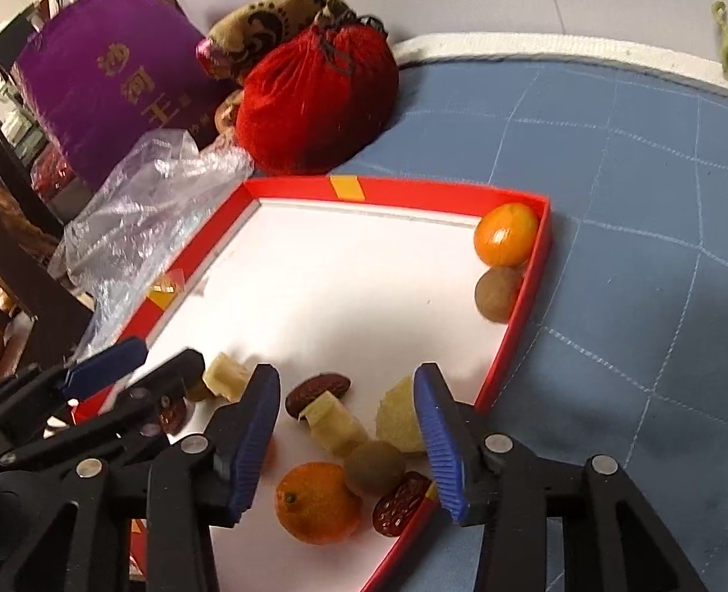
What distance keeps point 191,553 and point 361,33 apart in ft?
1.128

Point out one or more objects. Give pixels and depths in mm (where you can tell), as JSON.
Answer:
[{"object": "red-rimmed white tray", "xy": [400, 191], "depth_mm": 218}, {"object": "date", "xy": [402, 502], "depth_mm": 120}, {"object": "tangerine", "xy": [318, 502], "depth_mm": 117}, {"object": "blue cloth", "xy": [665, 244]}, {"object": "brown fruit", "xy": [498, 293], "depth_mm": 151}]

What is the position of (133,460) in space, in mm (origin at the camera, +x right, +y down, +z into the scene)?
(-69, 52, 89)

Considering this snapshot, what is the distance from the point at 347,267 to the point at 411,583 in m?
0.176

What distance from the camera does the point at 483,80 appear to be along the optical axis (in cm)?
26.3

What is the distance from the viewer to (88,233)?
1.099ft

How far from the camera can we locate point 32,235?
1.449 ft

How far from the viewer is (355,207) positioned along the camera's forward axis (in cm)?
25.1

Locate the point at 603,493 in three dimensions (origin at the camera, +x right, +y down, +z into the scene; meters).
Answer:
(0.053, 0.044, 0.060)

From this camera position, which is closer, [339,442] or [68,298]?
[339,442]

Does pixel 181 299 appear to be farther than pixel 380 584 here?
Yes

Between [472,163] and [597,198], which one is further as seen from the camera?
[472,163]

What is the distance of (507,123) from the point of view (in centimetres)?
22.7

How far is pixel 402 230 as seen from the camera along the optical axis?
0.222 m

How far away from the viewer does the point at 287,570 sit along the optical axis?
133 mm

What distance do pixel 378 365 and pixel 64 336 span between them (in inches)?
15.86

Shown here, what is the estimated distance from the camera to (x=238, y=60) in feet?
1.074

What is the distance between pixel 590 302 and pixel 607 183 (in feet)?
0.248
